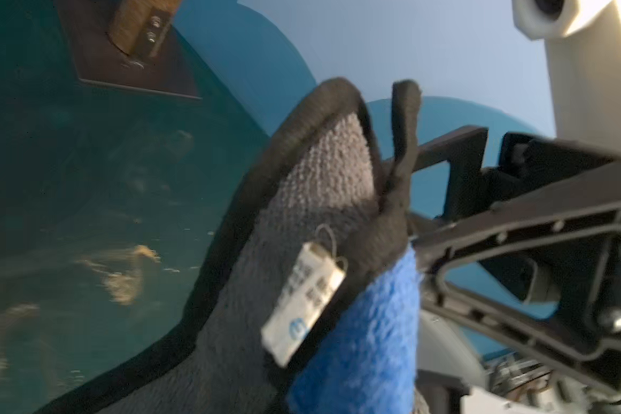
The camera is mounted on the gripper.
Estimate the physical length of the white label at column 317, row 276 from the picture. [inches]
Estimated 1.0 in.

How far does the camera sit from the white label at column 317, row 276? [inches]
Approximately 2.9 in.

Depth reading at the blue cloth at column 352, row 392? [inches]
I'd estimate 2.7 in.

